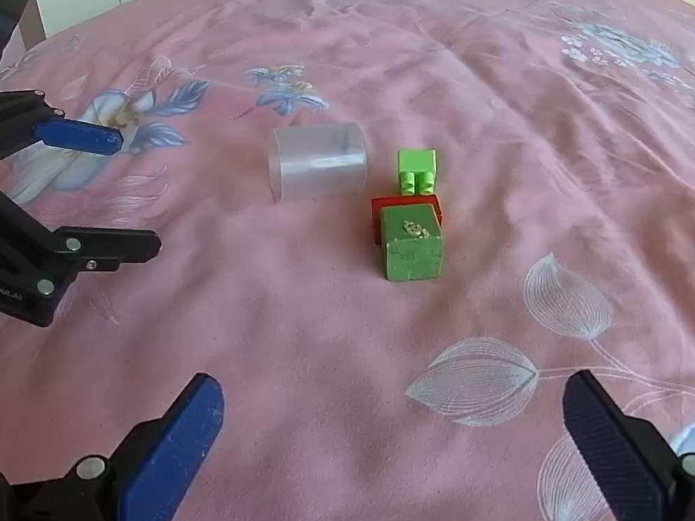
Query: Does the green block at 409,228 come in wider than 2 cm? True or false?
Result: True.
Query: What is the camera-frame offset (left/right, up/down, forward/back) of the red block at 389,200 relative to the green block at 409,228? A rough figure will do.
Result: Left 1 cm, then up 2 cm, then forward 3 cm.
